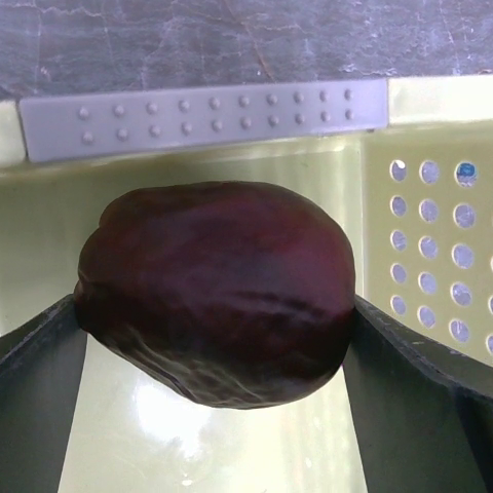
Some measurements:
Prompt: Quick check: width of the grey strip? Answer in a sentence.
Response: I'd estimate 0.011 metres.

Prompt: wondering how long the grey strip is
Tell me briefly.
Response: 0.077 metres.

Prompt: How far is the basket from where the picture was taken? Tell me briefly.
Response: 0.160 metres or so.

Prompt: How far from the camera would you say the grey strip is? Answer in a sentence.
Response: The camera is 0.088 metres from the grey strip.

